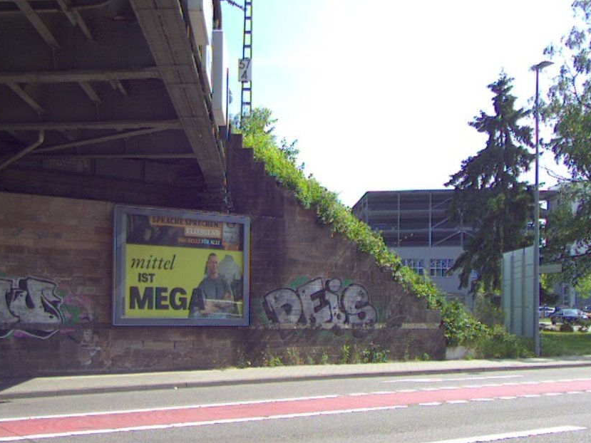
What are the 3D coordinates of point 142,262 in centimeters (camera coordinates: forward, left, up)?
(1702, 379, -96)

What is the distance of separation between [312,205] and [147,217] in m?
5.44

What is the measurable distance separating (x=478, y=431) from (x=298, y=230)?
12.0 meters

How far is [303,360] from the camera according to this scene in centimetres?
1936

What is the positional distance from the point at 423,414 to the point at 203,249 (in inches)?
359

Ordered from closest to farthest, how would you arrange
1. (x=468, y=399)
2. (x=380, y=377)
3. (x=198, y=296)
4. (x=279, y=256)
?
(x=468, y=399), (x=380, y=377), (x=198, y=296), (x=279, y=256)

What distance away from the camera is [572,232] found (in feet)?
127

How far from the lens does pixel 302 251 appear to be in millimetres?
20513

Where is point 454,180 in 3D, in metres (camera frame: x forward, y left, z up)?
(42.75, -8.97, 2.16)

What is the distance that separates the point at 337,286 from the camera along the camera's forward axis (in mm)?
21235

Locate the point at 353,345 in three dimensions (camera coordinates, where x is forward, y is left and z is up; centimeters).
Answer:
(2127, -172, -358)

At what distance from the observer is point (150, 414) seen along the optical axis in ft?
32.5

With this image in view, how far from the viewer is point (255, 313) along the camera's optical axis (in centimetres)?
1929

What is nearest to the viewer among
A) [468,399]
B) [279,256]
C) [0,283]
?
[468,399]

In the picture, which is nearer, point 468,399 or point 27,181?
point 468,399

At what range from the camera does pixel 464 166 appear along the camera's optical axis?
42799mm

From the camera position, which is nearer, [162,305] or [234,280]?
[162,305]

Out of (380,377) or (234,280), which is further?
(234,280)

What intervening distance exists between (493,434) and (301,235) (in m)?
12.4

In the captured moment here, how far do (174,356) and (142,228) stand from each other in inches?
128

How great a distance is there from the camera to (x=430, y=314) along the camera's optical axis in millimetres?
23740

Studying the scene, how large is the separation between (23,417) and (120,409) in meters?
1.53

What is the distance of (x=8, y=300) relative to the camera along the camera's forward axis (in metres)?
15.1
